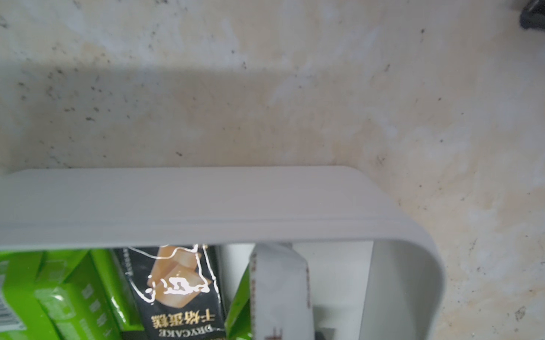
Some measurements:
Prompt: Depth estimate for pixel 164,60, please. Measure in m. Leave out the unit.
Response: 0.107

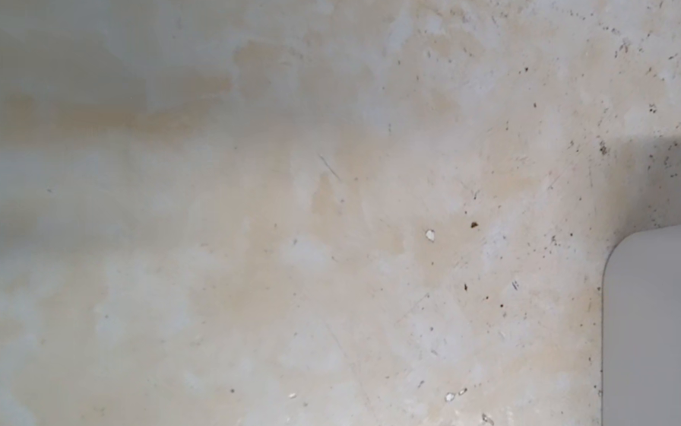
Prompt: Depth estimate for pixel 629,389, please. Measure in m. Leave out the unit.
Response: 0.209

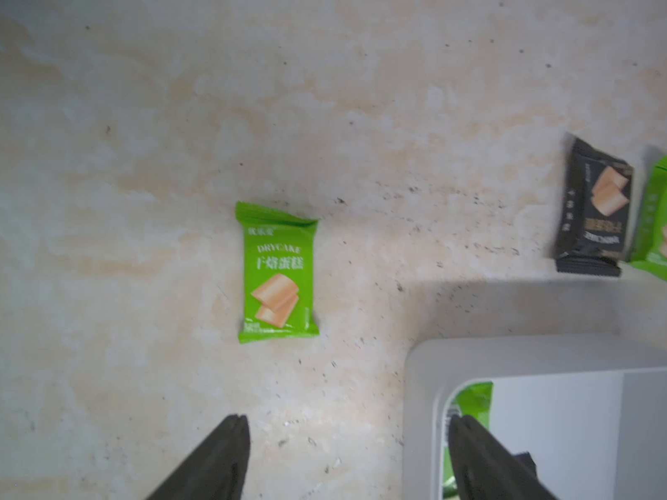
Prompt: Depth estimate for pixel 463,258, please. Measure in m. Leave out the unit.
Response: 0.204

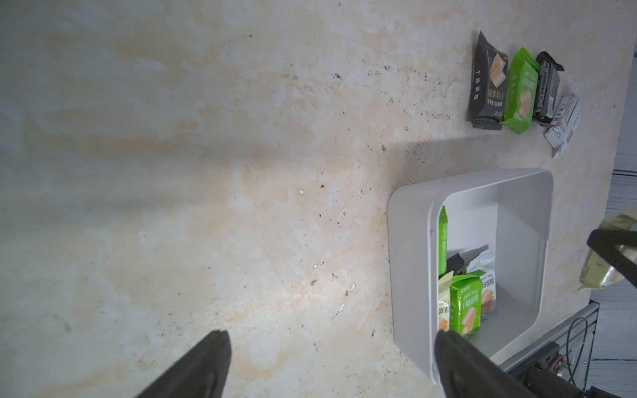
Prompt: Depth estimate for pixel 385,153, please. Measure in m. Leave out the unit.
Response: 0.215

